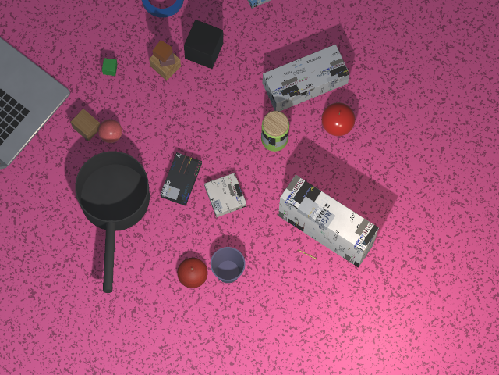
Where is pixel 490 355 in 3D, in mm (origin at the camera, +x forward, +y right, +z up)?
(3796, 556, -385)

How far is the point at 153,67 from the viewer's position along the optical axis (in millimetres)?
3959

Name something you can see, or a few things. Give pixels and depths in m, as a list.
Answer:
- block [109, 66]: 3.941 m
- ball [110, 130]: 3.876 m

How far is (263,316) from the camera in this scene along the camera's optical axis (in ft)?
12.520

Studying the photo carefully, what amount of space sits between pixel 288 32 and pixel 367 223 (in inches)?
22.58

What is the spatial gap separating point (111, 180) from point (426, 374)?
863 mm

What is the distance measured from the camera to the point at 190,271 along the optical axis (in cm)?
377.7

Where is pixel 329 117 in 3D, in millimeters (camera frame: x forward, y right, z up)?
(3875, 188, 164)

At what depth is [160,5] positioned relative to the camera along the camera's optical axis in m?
4.020

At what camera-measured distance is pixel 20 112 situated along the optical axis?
3.932 meters

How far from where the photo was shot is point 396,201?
12.771 feet

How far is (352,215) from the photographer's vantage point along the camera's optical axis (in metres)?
3.705

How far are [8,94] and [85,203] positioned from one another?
0.328 meters

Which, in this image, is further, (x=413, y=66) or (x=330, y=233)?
(x=413, y=66)

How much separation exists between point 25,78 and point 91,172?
0.939 ft

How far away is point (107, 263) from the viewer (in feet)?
12.238
